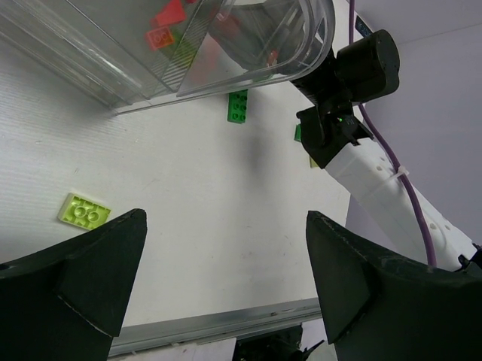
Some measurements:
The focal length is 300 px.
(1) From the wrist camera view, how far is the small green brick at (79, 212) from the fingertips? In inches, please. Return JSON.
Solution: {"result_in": 10.4}
